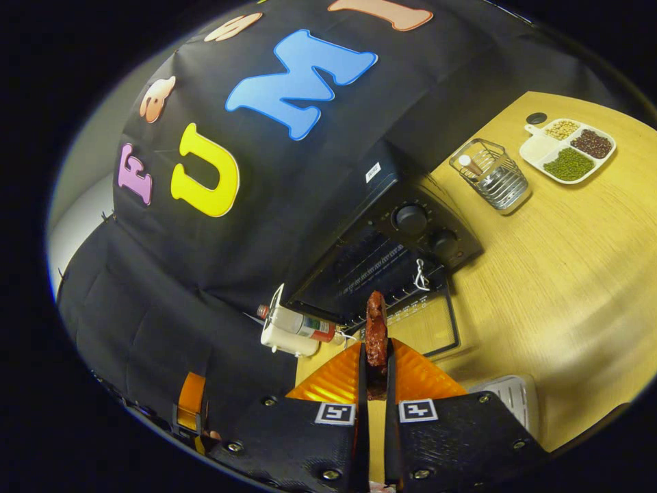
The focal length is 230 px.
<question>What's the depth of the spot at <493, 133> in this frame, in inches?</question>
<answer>Approx. 13.2 inches.</answer>
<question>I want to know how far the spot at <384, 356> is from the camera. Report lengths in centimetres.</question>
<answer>Approx. 10.0 centimetres.</answer>
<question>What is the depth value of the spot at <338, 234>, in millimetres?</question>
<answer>Approx. 282 millimetres.</answer>
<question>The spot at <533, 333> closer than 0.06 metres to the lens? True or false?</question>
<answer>False.</answer>
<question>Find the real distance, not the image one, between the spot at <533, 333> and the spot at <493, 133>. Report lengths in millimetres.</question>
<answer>Approx. 483 millimetres.</answer>
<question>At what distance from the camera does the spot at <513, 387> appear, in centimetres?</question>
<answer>Approx. 10.8 centimetres.</answer>
